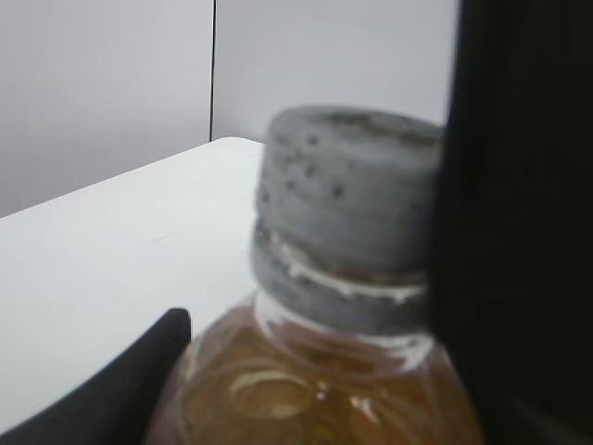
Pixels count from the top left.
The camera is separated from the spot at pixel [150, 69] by 65.9 cm.
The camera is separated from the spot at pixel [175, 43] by 68.3 cm.
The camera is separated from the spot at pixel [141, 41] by 63.0 cm.
